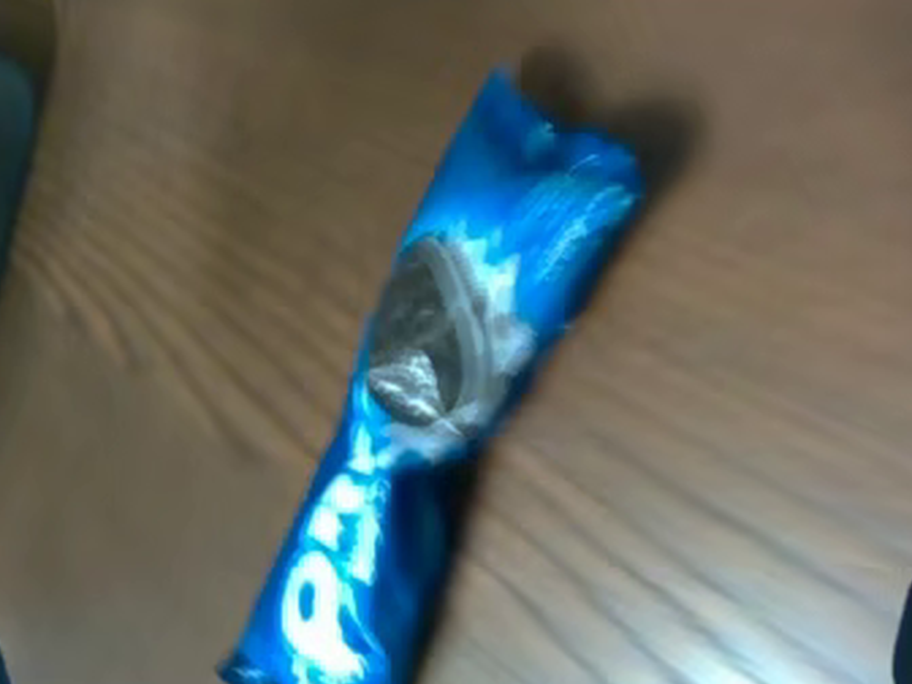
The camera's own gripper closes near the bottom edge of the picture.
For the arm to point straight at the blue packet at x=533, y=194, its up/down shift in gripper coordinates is 0.8 inches up.
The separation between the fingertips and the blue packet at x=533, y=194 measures 5.2 inches.
